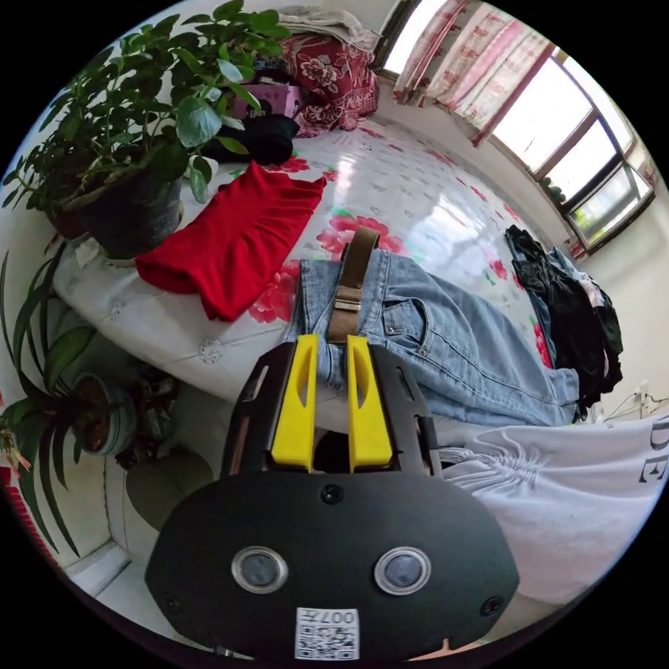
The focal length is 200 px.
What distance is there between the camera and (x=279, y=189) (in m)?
0.31

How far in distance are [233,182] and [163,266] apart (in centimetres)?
22.9

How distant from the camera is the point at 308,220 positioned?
0.32 metres

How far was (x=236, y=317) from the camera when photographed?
0.709ft

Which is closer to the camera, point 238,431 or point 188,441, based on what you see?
point 238,431

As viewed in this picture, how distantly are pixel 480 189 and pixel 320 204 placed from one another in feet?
4.12

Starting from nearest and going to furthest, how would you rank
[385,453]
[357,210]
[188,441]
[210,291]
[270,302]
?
[385,453] < [210,291] < [270,302] < [357,210] < [188,441]

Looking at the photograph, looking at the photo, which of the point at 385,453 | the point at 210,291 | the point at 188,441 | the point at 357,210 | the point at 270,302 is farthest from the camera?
the point at 188,441

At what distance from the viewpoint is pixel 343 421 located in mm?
236

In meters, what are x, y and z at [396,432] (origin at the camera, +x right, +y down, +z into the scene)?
(0.023, 0.036, 0.067)

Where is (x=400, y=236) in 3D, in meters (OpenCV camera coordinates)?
(0.141, -0.210, 0.391)

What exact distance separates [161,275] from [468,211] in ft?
3.18

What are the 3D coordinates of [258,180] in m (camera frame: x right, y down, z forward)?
(-0.145, -0.293, 0.305)

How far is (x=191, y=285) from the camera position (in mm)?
214

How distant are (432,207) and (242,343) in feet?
2.08

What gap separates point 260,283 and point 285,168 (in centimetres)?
36.1

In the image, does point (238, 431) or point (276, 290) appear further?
point (276, 290)

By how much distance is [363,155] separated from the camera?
0.53 meters

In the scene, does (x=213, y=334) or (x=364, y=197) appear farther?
(x=364, y=197)

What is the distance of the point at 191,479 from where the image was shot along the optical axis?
503mm

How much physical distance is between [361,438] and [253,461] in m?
0.04

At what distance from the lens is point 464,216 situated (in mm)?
578

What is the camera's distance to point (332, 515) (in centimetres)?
4.0
